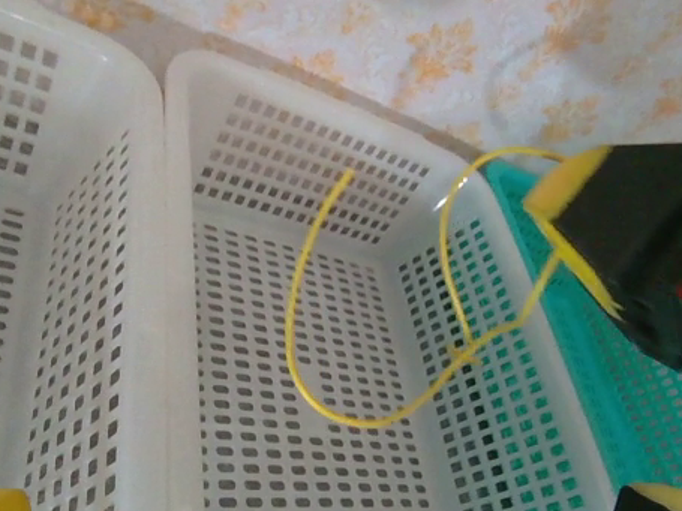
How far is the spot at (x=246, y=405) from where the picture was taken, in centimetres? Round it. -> approx. 35 cm
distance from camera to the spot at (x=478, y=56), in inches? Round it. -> approx. 17 in
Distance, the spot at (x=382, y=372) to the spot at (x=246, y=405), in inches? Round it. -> approx. 5 in
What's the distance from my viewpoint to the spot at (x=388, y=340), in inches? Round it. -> approx. 18 in
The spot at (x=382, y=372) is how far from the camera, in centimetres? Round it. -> approx. 43 cm
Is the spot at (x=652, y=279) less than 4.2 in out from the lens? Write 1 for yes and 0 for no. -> 0
